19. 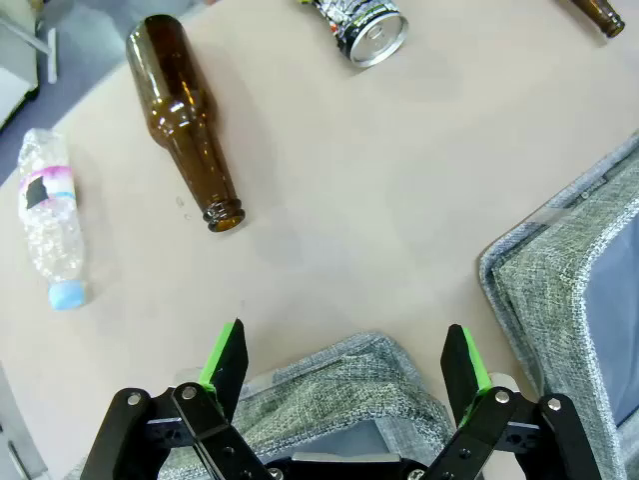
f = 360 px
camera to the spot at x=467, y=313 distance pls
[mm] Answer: 228
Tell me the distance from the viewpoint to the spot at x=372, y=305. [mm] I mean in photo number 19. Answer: 238
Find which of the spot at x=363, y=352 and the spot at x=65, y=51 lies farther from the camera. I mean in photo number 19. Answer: spot at x=65, y=51
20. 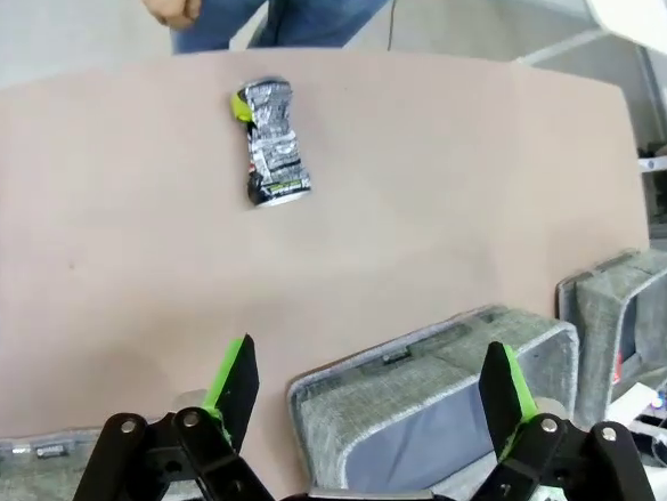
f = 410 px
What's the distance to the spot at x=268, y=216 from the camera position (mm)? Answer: 364
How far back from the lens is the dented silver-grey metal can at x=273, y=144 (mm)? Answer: 325
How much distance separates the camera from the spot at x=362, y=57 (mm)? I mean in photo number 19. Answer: 242
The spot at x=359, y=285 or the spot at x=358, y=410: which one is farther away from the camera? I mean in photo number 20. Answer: spot at x=359, y=285
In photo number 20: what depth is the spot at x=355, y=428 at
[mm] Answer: 278
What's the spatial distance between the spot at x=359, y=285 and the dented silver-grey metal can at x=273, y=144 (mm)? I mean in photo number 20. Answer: 159
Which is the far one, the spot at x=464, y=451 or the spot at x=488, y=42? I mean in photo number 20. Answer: spot at x=488, y=42
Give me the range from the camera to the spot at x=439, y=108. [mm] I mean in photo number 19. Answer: 243
